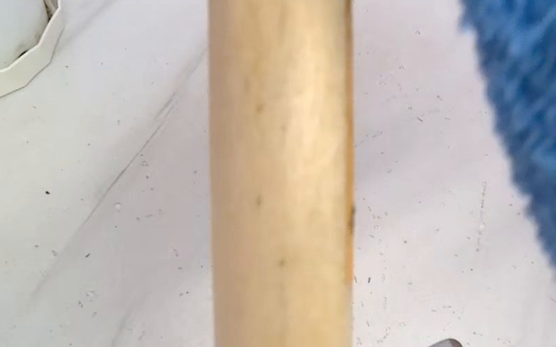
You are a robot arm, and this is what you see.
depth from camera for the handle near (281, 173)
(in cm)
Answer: Around 6.8 centimetres.
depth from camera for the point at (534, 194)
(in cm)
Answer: Around 5.2 centimetres.
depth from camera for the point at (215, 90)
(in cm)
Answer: Around 7.2 centimetres.
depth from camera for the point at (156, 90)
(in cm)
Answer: Around 33.8 centimetres.
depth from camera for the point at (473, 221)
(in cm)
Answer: Around 28.7 centimetres.
